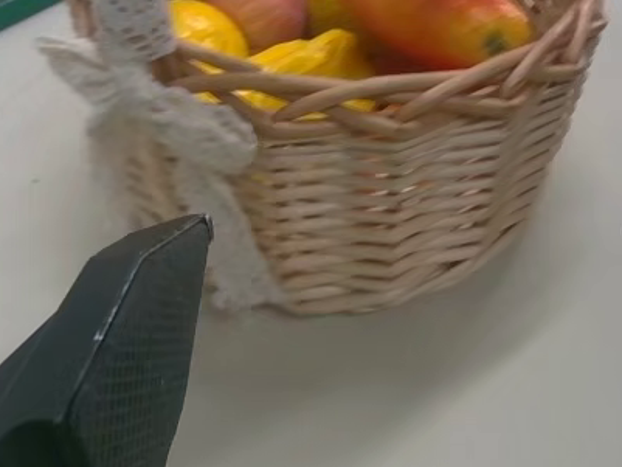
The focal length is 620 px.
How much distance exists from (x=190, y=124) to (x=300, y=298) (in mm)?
90

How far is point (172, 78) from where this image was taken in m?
0.162

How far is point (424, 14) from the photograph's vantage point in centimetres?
22.9

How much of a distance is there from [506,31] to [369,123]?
0.084m

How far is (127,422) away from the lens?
0.071 metres

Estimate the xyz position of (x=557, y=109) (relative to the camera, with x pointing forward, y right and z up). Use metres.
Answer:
(0.195, 0.081, 0.041)

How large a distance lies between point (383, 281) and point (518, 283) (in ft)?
0.223

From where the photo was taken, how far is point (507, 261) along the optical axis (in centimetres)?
25.8

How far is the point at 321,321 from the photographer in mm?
242

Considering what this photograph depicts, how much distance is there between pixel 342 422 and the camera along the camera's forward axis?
219mm

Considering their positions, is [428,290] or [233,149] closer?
[233,149]

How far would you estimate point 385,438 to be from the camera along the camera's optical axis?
216 mm

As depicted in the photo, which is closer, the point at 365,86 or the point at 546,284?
the point at 365,86

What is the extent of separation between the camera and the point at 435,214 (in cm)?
19.8

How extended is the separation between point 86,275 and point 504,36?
0.181 m

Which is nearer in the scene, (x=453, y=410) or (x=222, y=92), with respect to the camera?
(x=222, y=92)

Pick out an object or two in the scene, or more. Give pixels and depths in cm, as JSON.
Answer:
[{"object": "basket", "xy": [366, 202], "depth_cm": 18.4}]

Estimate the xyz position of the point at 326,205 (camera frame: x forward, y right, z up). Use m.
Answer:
(0.186, 0.005, 0.009)
